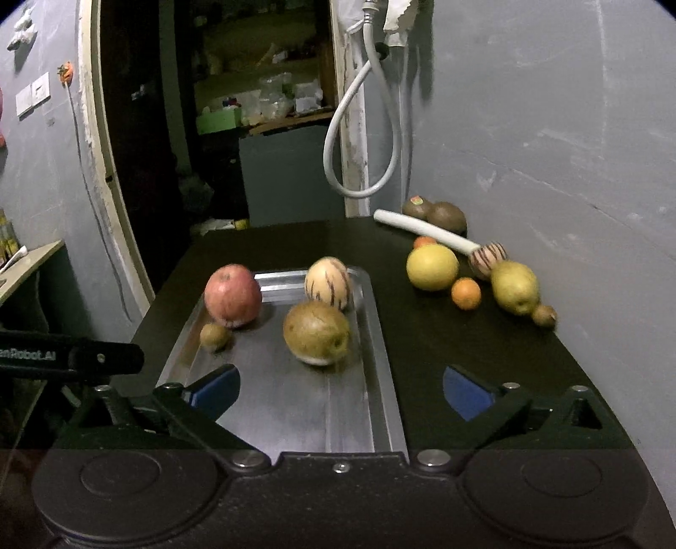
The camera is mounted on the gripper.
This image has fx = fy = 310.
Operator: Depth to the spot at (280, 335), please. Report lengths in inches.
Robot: 12.6 in
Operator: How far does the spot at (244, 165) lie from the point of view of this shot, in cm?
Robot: 108.1 cm
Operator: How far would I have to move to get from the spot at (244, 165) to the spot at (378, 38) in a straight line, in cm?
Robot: 69.0 cm
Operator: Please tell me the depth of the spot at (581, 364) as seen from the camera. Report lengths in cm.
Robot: 24.6 cm
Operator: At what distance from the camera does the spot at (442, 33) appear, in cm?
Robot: 39.2 cm
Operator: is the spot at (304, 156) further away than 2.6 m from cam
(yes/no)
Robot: no
